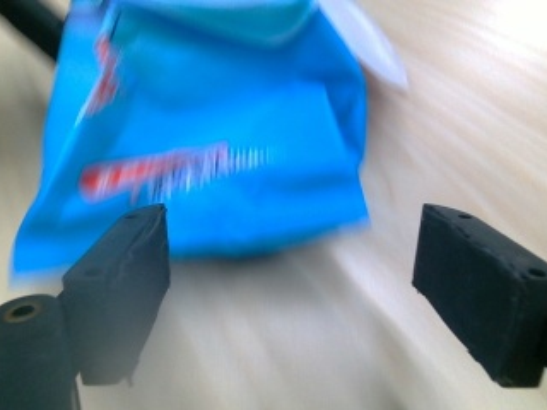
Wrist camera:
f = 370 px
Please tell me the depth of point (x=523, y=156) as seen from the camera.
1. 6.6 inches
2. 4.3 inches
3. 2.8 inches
1
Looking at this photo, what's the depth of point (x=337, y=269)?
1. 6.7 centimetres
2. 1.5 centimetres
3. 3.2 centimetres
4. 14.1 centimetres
4
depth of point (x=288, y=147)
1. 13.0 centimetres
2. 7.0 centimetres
1
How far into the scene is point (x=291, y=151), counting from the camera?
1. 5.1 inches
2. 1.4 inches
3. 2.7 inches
1
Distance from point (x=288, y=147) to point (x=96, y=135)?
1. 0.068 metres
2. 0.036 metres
1
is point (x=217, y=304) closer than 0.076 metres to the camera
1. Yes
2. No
2
